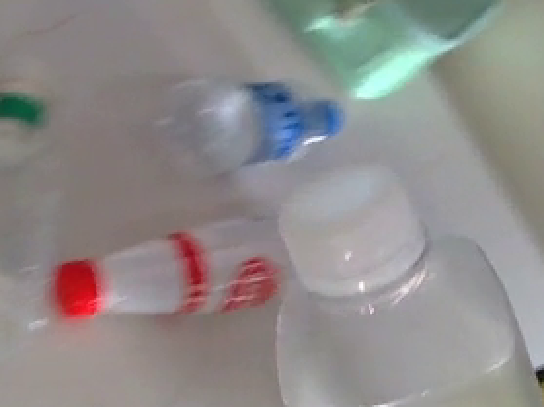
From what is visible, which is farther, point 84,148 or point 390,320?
point 84,148

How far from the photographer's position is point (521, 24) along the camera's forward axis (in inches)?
32.21

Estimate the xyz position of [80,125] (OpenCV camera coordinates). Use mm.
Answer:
(-121, -49, 476)

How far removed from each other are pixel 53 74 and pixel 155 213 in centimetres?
11.0

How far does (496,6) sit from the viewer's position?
2.480 feet

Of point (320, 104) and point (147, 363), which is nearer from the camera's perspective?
point (147, 363)

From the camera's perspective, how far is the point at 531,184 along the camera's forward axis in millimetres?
836

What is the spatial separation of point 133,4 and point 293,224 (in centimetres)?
43.0

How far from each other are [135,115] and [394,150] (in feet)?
0.882

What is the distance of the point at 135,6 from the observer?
1.858 feet

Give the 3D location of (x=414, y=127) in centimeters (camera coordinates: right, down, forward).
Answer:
(13.2, -7.1, 73.1)

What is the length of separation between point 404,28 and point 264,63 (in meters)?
0.117

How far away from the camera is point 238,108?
1.617 feet

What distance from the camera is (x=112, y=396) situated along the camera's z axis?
0.399m

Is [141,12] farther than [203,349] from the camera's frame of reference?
Yes

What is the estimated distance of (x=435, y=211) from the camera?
0.683 meters

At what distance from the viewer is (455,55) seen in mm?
871

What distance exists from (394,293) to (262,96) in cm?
34.6

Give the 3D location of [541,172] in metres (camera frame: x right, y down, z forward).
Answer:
(0.282, -0.033, 0.826)

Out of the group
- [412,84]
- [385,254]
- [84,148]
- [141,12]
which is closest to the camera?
[385,254]

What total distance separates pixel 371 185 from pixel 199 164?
13.31 inches

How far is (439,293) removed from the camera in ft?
0.589

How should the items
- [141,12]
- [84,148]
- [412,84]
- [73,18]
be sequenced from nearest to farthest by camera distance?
[84,148] → [73,18] → [141,12] → [412,84]
